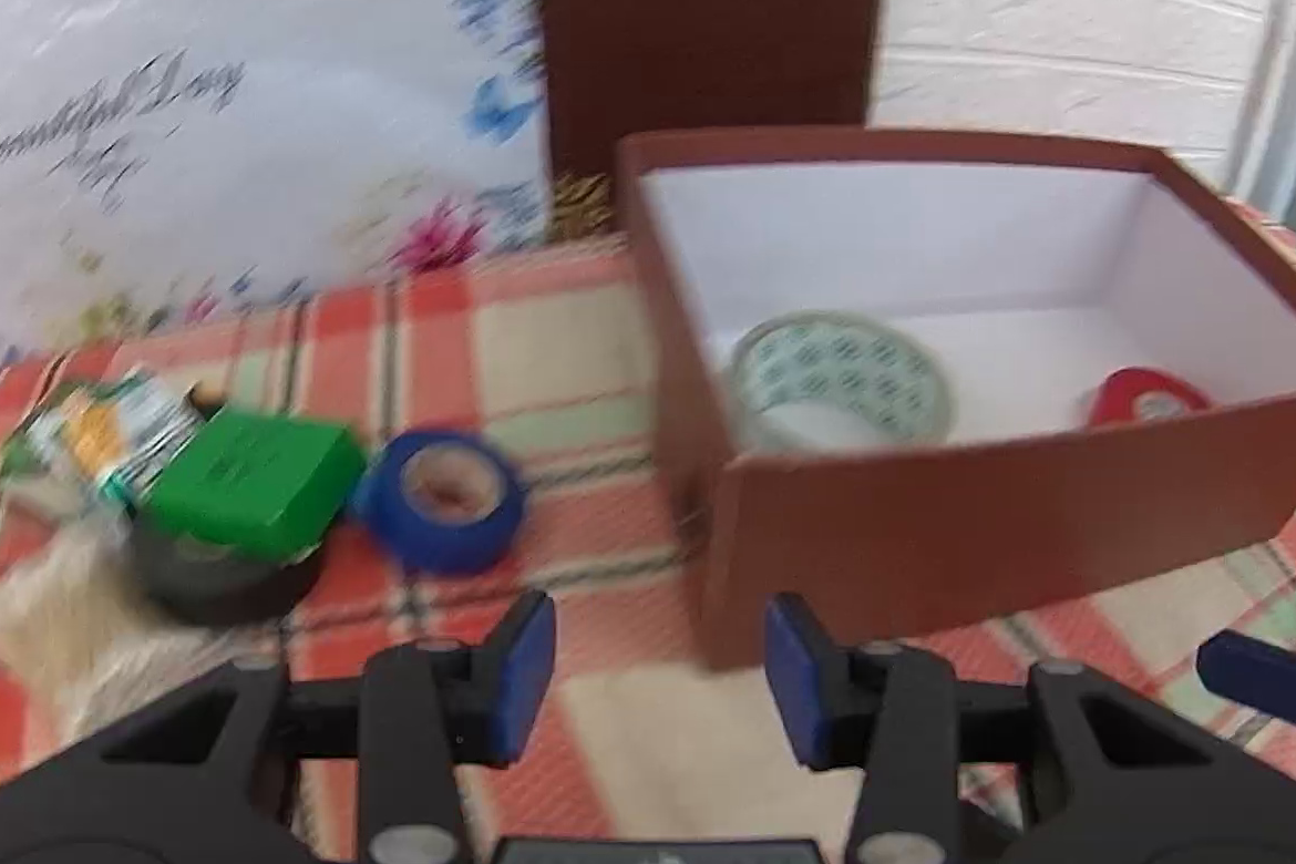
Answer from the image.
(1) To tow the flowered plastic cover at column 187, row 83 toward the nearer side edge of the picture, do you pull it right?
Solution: No.
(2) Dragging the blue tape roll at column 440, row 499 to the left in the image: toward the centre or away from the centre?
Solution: Away from the centre.
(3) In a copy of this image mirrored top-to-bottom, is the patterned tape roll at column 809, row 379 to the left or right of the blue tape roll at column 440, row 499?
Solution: Right.
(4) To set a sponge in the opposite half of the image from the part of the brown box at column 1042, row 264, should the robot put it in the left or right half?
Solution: Left.
